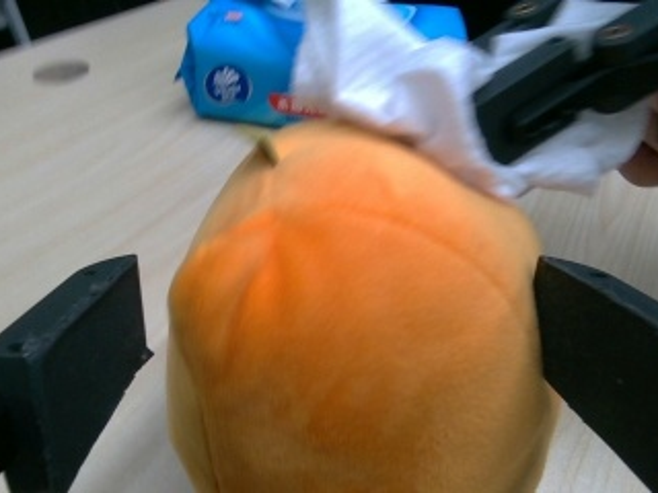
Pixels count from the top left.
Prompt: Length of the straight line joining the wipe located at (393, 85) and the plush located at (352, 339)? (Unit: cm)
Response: 6.0

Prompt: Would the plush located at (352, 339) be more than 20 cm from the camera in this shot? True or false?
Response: False.

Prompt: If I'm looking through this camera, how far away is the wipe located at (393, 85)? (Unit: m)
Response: 0.106

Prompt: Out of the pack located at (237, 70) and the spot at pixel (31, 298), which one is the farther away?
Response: pack located at (237, 70)

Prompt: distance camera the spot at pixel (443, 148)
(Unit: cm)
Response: 10.7

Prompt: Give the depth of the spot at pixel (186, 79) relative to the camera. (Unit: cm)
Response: 31.9

